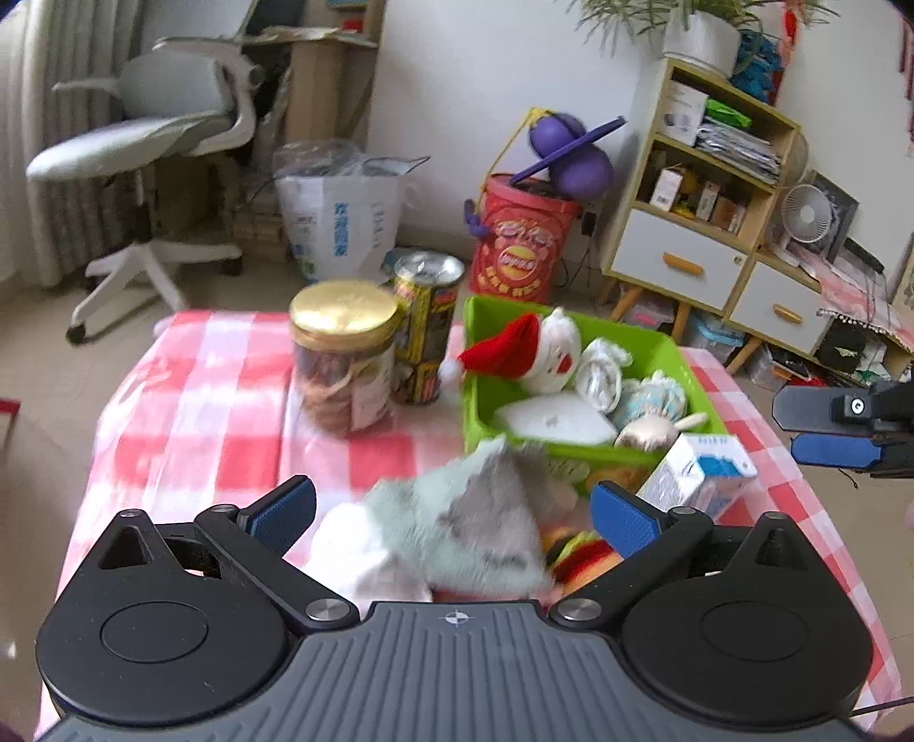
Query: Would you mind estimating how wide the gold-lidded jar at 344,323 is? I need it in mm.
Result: about 74 millimetres
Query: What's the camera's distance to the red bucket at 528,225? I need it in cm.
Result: about 103.0 centimetres
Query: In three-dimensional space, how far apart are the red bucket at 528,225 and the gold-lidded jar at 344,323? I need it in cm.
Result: about 87.0 centimetres
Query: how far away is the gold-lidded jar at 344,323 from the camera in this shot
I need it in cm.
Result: about 28.7 centimetres
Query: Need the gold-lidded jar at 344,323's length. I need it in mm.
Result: about 121 millimetres
